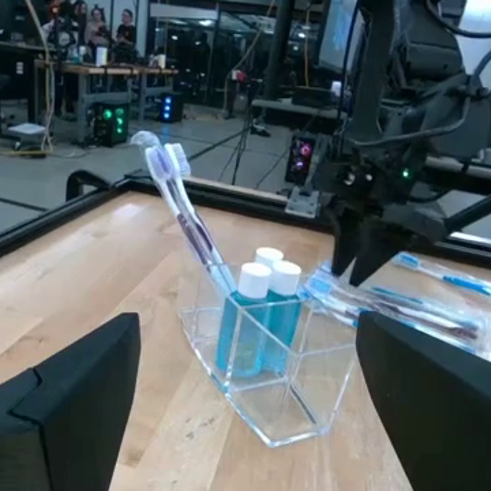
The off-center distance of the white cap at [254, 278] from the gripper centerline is 2.5 cm right.
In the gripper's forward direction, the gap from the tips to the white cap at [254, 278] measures 20.3 cm.
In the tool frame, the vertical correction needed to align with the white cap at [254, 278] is 7.6 cm down.
